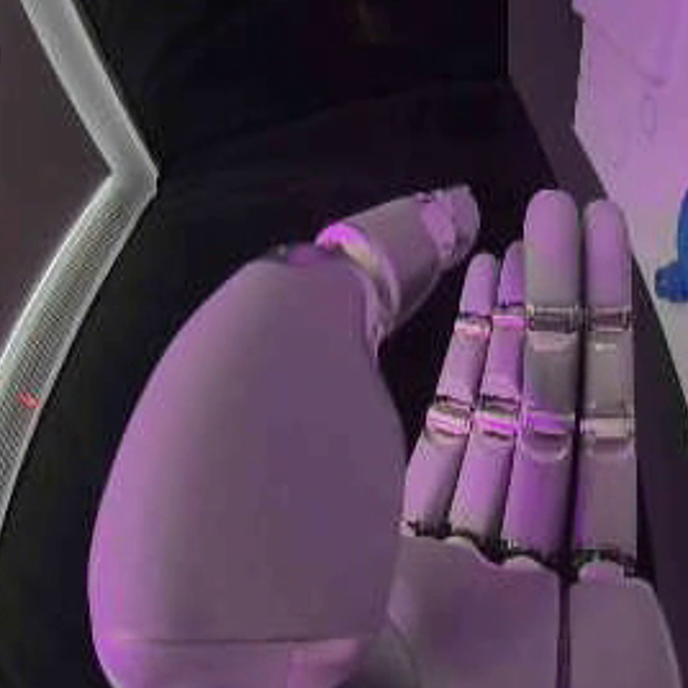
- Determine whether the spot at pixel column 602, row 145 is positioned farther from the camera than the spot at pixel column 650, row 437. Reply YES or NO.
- YES
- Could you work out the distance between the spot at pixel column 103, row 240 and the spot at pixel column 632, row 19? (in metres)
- 1.621 meters
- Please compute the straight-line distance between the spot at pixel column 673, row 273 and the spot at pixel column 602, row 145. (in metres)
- 0.192 meters
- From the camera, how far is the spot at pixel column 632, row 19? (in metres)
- 0.152 meters
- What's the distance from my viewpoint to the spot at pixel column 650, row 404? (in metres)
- 0.226 meters
